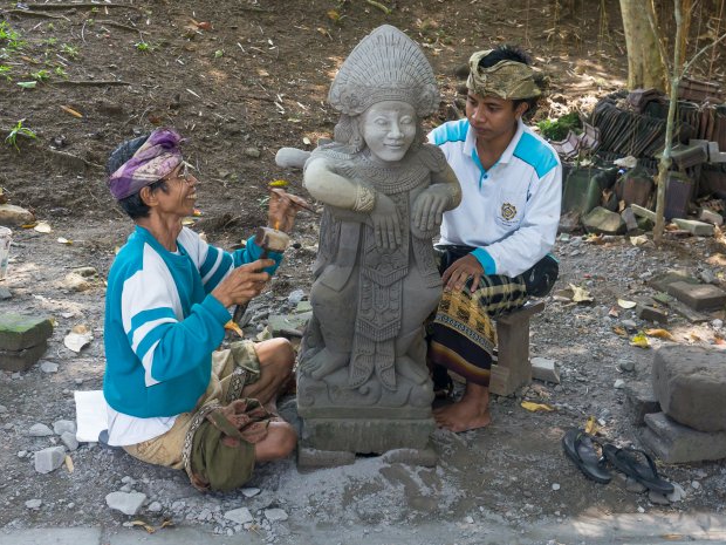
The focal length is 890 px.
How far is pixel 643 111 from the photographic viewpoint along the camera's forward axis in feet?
23.7

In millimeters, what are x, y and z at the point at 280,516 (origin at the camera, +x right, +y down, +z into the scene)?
(-312, 922, 3356)

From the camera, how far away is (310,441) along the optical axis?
143 inches

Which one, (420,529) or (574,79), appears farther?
(574,79)

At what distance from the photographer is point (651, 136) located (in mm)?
6943

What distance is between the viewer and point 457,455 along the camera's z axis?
3792mm

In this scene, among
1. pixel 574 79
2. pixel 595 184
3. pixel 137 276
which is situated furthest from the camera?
pixel 574 79

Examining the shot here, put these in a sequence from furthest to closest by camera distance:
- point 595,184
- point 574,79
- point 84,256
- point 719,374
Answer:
1. point 574,79
2. point 595,184
3. point 84,256
4. point 719,374

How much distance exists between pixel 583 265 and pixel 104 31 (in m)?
5.30

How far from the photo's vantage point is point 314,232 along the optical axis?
6464mm

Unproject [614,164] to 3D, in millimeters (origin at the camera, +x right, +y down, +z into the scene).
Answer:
(1997, -857, 7027)

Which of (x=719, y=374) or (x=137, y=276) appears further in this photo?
(x=719, y=374)

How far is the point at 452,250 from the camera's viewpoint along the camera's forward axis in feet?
13.9

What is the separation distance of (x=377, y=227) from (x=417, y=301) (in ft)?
1.15

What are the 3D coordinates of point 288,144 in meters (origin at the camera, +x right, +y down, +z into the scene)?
(-0.66, -1.13, 7.85)

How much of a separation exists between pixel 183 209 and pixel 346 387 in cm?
97

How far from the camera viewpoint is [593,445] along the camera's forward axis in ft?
12.7

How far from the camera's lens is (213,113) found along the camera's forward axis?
7.89m

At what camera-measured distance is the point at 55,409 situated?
156 inches

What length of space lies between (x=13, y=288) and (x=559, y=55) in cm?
742

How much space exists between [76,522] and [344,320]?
125 cm

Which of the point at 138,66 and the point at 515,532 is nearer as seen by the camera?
the point at 515,532

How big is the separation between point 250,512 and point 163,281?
94 cm
